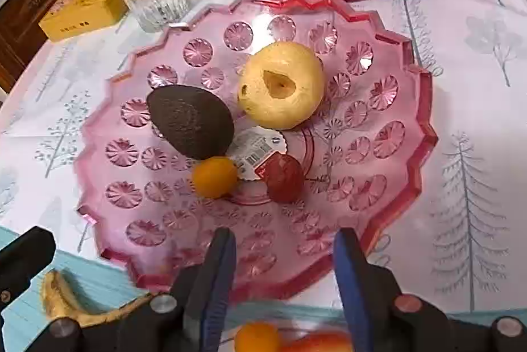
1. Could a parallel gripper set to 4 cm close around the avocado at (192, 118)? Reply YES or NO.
NO
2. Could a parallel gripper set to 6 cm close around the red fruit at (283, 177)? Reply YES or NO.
YES
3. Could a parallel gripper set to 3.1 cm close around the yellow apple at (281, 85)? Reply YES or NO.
NO
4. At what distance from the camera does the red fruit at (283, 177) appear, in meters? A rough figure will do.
Looks like 0.24 m.
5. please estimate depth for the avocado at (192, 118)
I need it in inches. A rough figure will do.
It's 10 in away.
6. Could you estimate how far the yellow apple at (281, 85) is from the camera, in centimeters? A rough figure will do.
27 cm or so.
